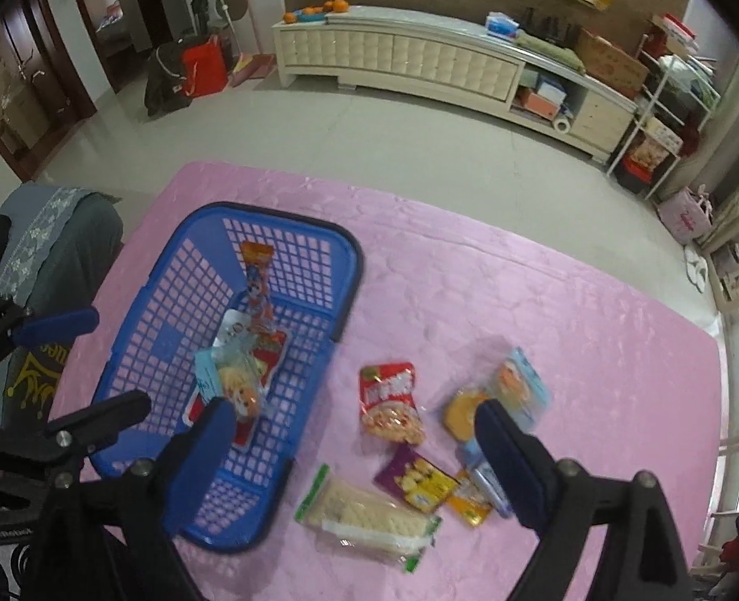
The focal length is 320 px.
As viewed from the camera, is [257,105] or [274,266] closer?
[274,266]

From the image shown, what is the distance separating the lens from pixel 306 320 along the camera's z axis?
0.332 meters

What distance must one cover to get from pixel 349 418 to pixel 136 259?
1.166 ft

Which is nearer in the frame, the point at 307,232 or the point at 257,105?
the point at 307,232

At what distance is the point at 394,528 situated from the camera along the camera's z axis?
0.748 feet

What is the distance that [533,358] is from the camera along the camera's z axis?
1.112 feet

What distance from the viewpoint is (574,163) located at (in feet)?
3.693

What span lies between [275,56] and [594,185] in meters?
1.783

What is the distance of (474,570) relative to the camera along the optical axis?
23.0 centimetres

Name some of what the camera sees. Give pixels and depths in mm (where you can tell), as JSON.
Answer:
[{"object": "cake pack", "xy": [503, 397]}, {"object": "red packet", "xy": [389, 402], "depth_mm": 302}, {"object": "cartoon-printed pack", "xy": [234, 381], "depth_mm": 260}, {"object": "purple packet", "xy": [418, 480], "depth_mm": 265}, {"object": "white cracker pack", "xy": [374, 521], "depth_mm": 231}, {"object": "blue plastic basket", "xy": [157, 293], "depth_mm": 241}]

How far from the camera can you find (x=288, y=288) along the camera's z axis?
0.320 metres

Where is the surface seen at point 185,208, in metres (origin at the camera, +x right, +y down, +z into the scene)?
(-0.264, -0.137, 0.386)

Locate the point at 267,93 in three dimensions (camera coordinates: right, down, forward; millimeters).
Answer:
(-472, -996, 1216)

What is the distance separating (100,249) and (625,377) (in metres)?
0.954

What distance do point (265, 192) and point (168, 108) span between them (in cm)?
151.5

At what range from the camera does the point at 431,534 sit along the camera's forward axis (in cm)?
23.3

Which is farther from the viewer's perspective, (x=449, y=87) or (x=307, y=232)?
(x=449, y=87)

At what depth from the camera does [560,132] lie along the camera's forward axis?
3.556ft
